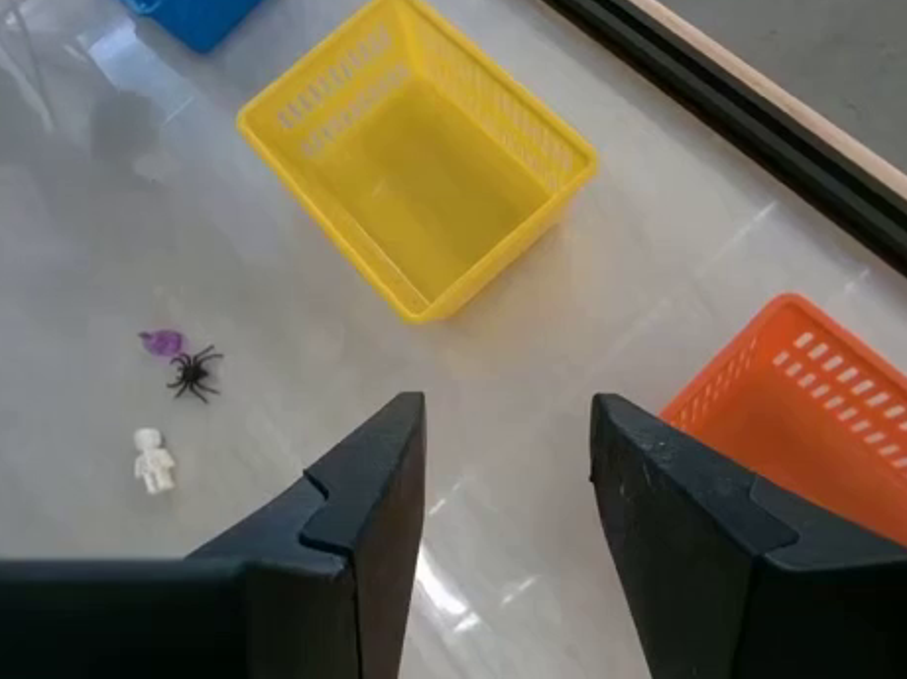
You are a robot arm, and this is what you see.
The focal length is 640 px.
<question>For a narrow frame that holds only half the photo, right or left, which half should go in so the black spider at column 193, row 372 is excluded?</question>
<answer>right</answer>
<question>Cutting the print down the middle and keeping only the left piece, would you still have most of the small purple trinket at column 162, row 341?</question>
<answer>yes</answer>
